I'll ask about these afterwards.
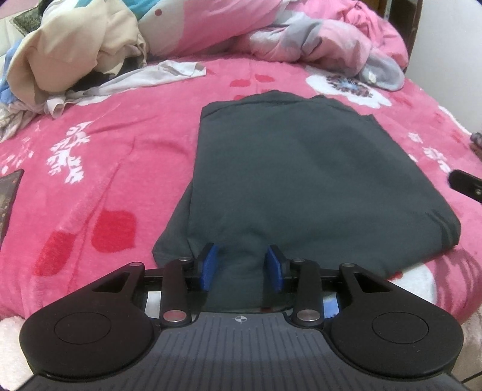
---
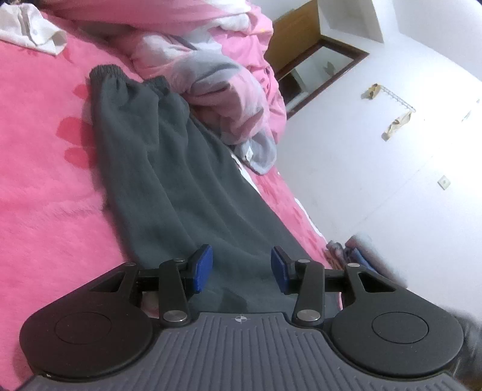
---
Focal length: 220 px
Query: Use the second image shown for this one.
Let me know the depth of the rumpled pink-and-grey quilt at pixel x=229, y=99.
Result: 39.1 cm
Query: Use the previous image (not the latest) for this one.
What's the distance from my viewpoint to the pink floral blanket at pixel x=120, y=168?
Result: 21.7 cm
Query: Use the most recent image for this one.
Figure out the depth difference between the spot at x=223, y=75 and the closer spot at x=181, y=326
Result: 30.9 cm
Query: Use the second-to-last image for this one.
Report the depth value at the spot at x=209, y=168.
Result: 19.5 cm
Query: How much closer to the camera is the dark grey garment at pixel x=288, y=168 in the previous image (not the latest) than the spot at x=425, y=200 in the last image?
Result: 97.5 cm
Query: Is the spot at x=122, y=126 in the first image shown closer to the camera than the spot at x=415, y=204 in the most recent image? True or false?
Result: True
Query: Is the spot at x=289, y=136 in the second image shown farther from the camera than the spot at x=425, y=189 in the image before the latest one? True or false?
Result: True
